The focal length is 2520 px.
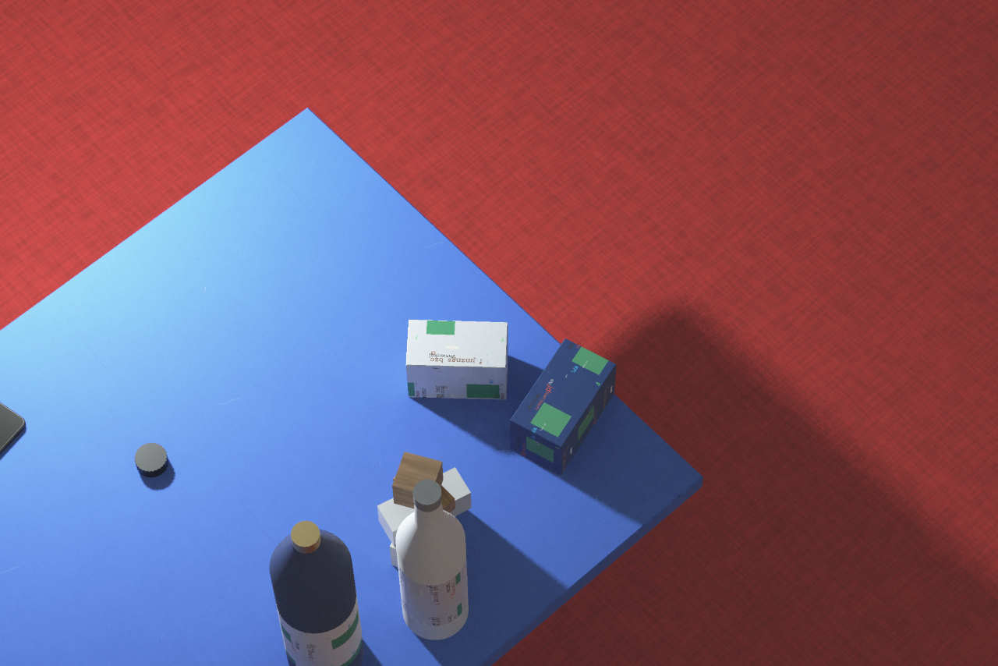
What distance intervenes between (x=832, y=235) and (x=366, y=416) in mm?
1115

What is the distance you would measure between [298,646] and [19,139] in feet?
4.866

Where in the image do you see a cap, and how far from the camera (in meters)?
(151,460), 2.985 meters

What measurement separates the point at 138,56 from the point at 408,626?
149.3 cm

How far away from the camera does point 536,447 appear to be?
9.717 feet

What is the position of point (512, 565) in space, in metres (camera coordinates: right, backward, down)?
(0.016, -2.930, 0.270)

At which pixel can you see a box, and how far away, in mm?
(562, 406), 2952 mm

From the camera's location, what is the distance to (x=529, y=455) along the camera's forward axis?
117.80 inches

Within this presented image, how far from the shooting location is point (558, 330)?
149.70 inches

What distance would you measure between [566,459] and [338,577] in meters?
0.420

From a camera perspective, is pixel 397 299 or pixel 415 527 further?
pixel 397 299

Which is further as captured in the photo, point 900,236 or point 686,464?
point 900,236

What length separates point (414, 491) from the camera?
2.643 m

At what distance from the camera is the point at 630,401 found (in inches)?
147.24

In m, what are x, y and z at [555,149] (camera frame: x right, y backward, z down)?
(0.089, -3.969, -0.289)

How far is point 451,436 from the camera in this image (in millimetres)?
3016

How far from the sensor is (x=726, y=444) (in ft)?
12.145

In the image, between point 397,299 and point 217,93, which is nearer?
point 397,299

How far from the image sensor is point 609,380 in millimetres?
2988
